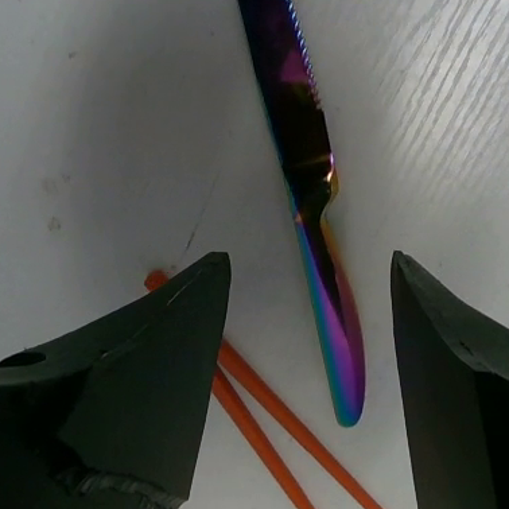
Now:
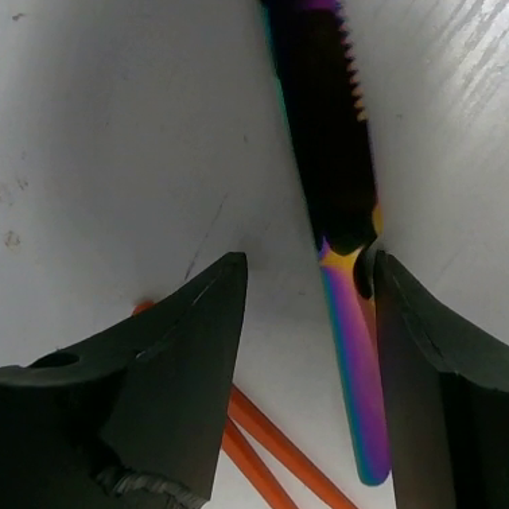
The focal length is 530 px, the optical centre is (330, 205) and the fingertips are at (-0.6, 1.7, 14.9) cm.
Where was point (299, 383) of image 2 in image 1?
[280, 331]
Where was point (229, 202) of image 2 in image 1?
[221, 183]
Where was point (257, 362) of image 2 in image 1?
[244, 315]
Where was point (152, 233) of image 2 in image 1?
[163, 212]
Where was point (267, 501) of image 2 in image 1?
[253, 446]
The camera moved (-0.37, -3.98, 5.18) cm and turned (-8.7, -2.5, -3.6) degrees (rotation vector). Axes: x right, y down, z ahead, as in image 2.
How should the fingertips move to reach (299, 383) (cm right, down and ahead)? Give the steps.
Match in image 1: (280, 331)
Lens distortion: small
With the camera's turn undone = (280, 331) rotated by (8.7, 2.5, 3.6) degrees = (299, 246)
Shift in y = 246 - 383 = -137 px
Pixels from centre = 246 - 205 = 41 px
Depth = (focal length × move down - pixels from centre × move ahead) / shift = (530 × (-3.98) - 41 × 5.18) / (-137) = (-2109.4 - 212.38) / (-137) = -2321.78 / (-137) = 16.9 cm
Right of the camera = (x - centre x) × depth / focal length = (299 - 330) × 16.9 / 530 = -1.0 cm
Down from the camera = (y - centre y) × depth / focal length = (383 - 205) × 16.9 / 530 = 5.7 cm
From the fingertips = (right, down, depth) - fingertips = (-1.0, 5.7, 16.9) - (-0.6, 1.7, 14.9) = (-0.4, 4.0, 2.0) cm
Between the fingers? no
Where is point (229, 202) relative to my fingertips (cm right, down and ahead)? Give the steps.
Match in image 1: (221, 183)
Lens distortion: small
With the camera's turn undone = (221, 183) rotated by (8.7, 2.5, 3.6) degrees = (247, 96)
Shift in y = 96 - 202 = -106 px
Pixels from centre = 96 - 205 = -109 px
Depth = (focal length × move down - pixels from centre × move ahead) / shift = (530 × (-3.98) - (-109) × 5.18) / (-106) = (-2109.4 - (-564.62)) / (-106) = -1544.78 / (-106) = 14.6 cm
Right of the camera = (x - centre x) × depth / focal length = (229 - 330) × 14.6 / 530 = -2.8 cm
Down from the camera = (y - centre y) × depth / focal length = (202 - 205) × 14.6 / 530 = -0.1 cm
From the fingertips = (right, down, depth) - fingertips = (-2.8, -0.1, 14.6) - (-0.6, 1.7, 14.9) = (-2.2, -1.8, -0.3) cm
Between the fingers? maybe
